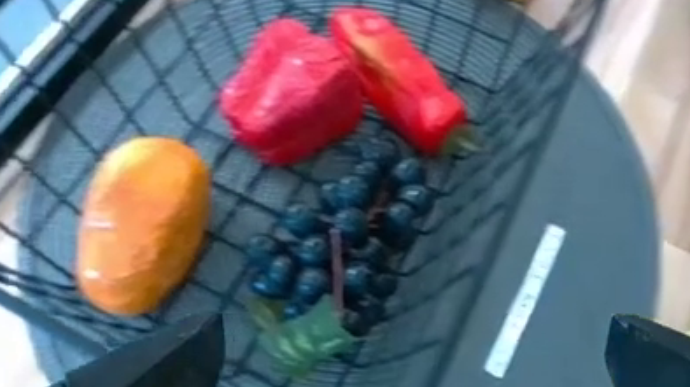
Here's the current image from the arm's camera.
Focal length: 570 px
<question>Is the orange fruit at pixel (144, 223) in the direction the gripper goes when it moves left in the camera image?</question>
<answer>yes</answer>
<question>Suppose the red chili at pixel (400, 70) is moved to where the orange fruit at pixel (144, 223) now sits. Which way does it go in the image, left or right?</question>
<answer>left</answer>
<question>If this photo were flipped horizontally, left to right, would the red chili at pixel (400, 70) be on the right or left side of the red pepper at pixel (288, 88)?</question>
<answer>left</answer>
